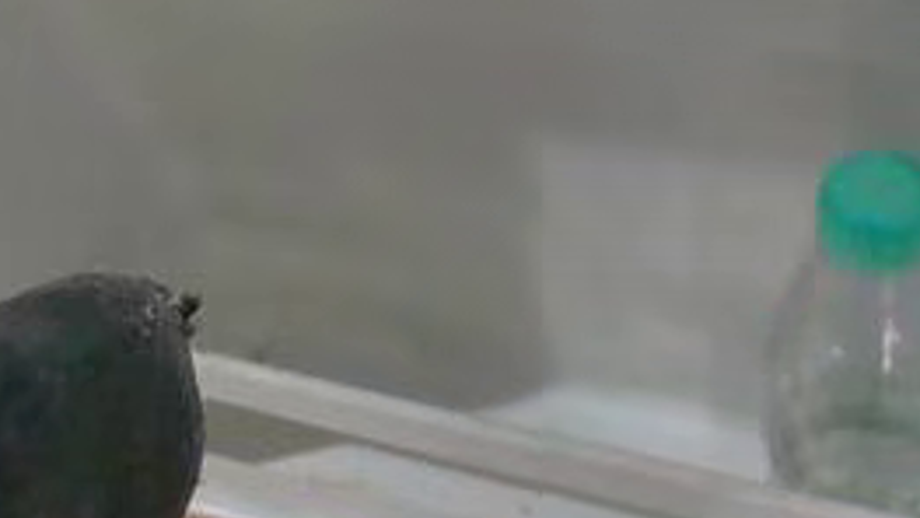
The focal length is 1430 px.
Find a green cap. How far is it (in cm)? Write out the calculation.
Location: (879, 208)
Edges: (879, 152), (879, 271)
Size in the image = 271 - 152 = 119 px
True size: about 3.2 cm
Depth = focal length * true size / size in the image = 1430 * 3.2 / 119 = 38.5 cm
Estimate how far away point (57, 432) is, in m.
0.076
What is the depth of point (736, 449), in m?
0.542
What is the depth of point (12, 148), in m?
0.477
